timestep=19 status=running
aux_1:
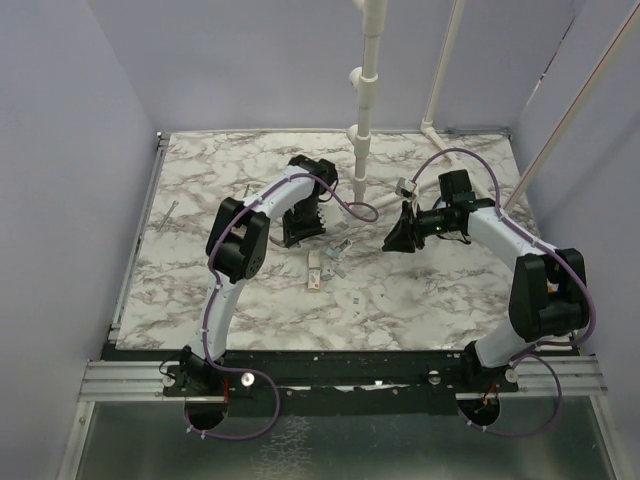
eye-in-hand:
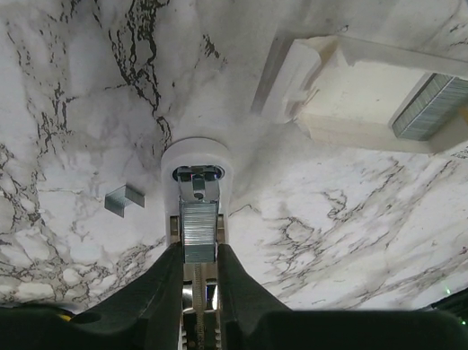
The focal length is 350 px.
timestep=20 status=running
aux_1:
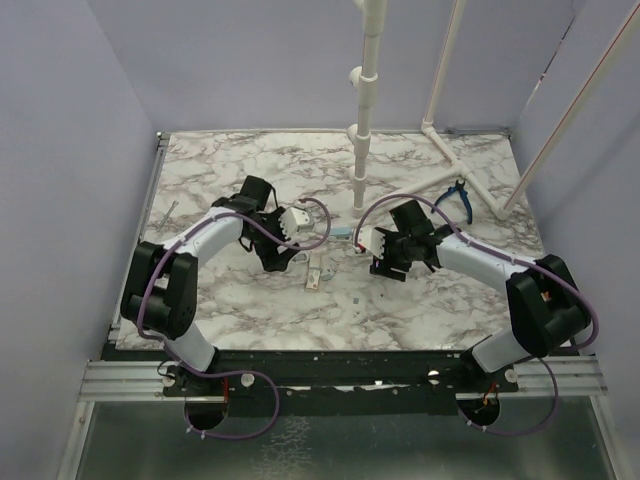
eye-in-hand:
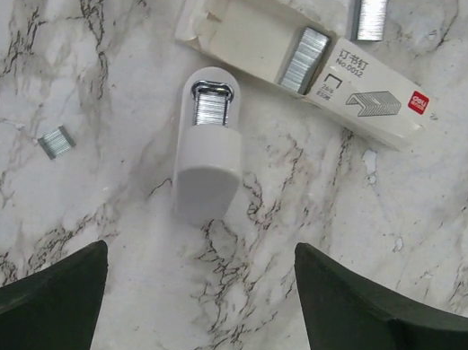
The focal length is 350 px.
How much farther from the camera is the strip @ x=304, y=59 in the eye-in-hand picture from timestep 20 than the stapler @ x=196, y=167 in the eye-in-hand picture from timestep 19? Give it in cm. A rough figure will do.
3 centimeters
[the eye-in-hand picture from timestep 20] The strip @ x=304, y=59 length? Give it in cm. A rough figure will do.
3 centimeters
